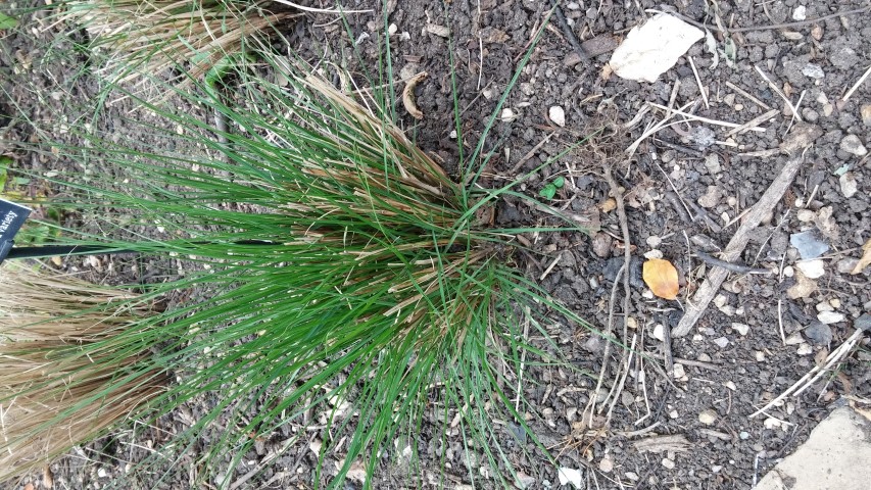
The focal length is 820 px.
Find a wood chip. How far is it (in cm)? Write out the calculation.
Position in the image: (663, 444)
Edges: (634, 444), (689, 443)
Apparent size = √((689 − 634)² + (444 − 443)²) = 55 px
Physical size ≈ 5.1 cm
Distance = focal length × physical size / apparent size = 820 × 5.1 / 55 = 76.0 cm
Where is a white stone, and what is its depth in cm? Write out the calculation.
Position in the image: (654, 48)
Edges: (614, 70), (691, 26)
Apparent size = √((691 − 614)² + (70 − 26)²) = 89 px
Physical size ≈ 8.0 cm
Distance = focal length × physical size / apparent size = 820 × 8.0 / 89 = 73.7 cm
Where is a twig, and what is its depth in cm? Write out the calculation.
Position in the image: (769, 26)
Edges: (671, 13), (869, 7)
Apparent size = √((869 − 671)² + (13 − 7)²) = 198 px
Physical size ≈ 17.0 cm
Distance = focal length × physical size / apparent size = 820 × 17.0 / 198 = 70.4 cm
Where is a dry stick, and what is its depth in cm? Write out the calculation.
Position in the image: (626, 260)
Edges: (608, 166), (618, 393)
Apparent size = √((618 − 608)² + (393 − 166)²) = 227 px
Physical size ≈ 20.4 cm
Distance = focal length × physical size / apparent size = 820 × 20.4 / 227 = 73.7 cm
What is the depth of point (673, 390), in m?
0.757
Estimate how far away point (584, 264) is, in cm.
77.1
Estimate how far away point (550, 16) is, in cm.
77.1
